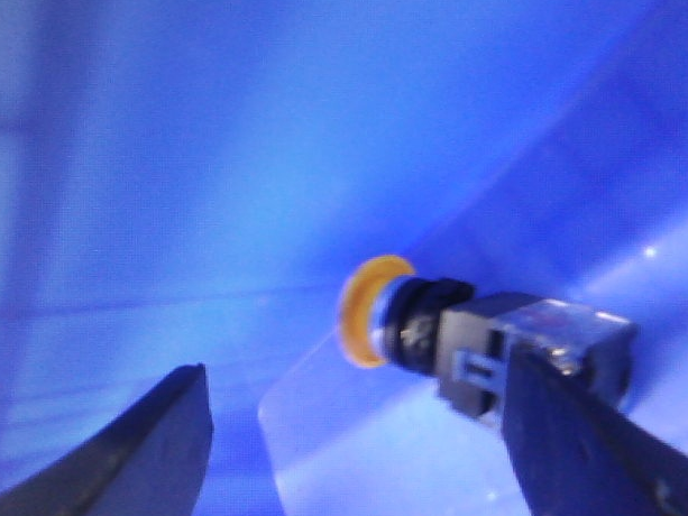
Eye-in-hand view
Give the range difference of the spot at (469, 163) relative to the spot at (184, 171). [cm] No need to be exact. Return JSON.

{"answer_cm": 4}

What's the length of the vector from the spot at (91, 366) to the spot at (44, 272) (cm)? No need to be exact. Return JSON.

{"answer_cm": 7}

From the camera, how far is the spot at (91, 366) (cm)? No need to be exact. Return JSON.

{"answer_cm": 19}

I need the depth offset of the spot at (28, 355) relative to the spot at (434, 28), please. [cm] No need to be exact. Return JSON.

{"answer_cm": 6}

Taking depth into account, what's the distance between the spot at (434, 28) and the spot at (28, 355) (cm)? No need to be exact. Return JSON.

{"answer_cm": 15}

